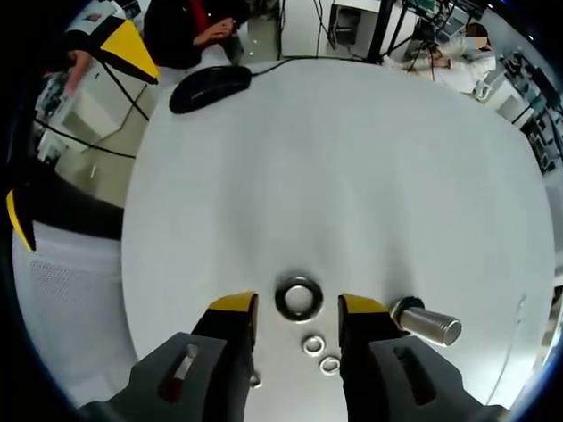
From the camera's viewpoint, the farther of point (x=291, y=236) and point (x=352, y=70) is point (x=352, y=70).
When point (x=344, y=87) and point (x=373, y=251) are compared by distance to the camera, the closer is point (x=373, y=251).
Relative to the camera, point (x=227, y=114) sits at a depth of 18.2cm.
Along the camera's viewing axis, point (x=416, y=277) is 12.4cm out.
Going straight from point (x=352, y=70) to point (x=416, y=277) covers 26.2cm.
The camera depth at point (x=360, y=209) is 14.4cm.
From point (x=344, y=87) to point (x=360, y=209) it is 15.4cm.
The Euclidean distance from point (x=373, y=251) to point (x=291, y=236) measures 6.6cm.
